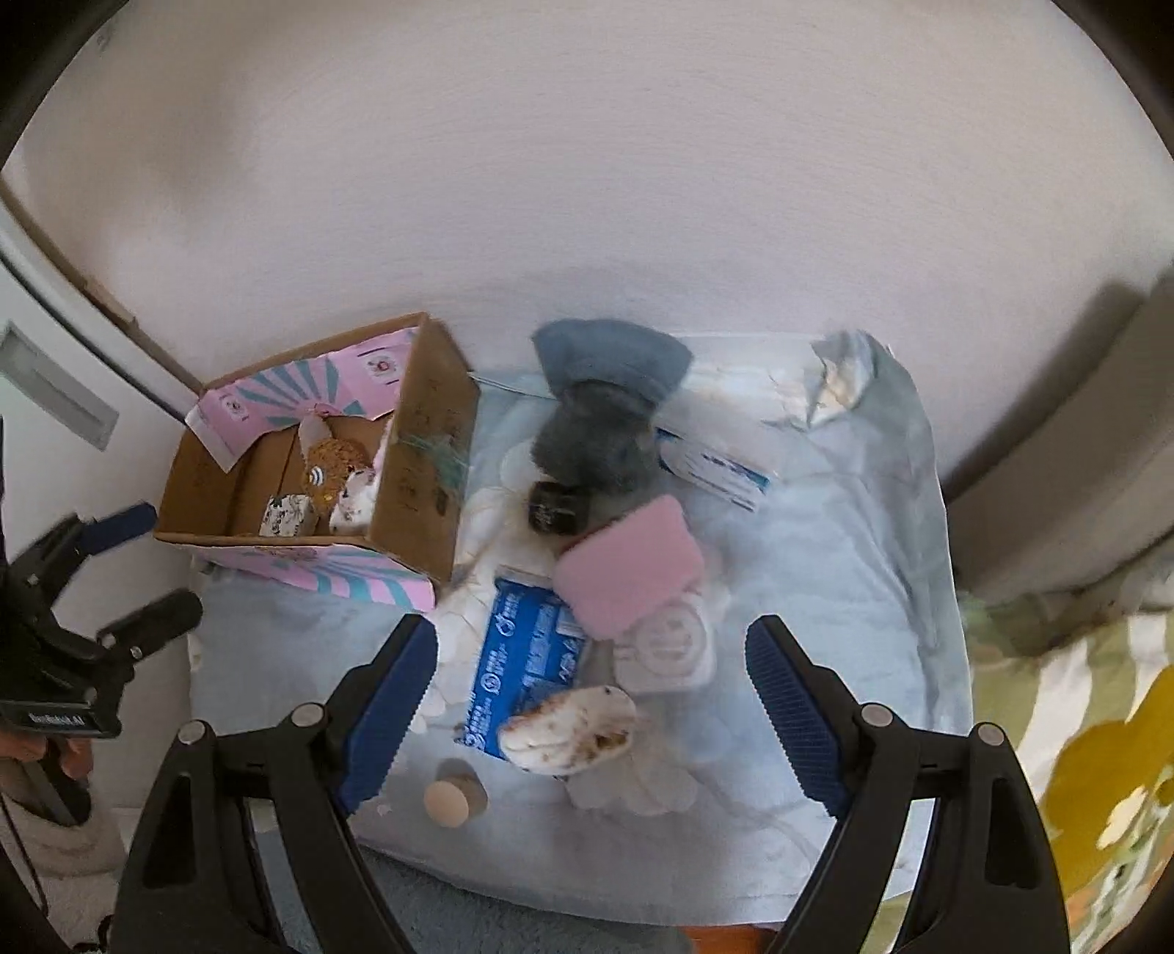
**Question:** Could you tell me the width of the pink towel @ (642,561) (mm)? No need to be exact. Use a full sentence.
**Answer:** A gripper closing on the pink towel @ (642,561) needs an opening of about 73 millimeters.

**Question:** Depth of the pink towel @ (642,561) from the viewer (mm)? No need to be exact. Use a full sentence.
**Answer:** Measured from the camera, the pink towel @ (642,561) is 225 millimeters away.

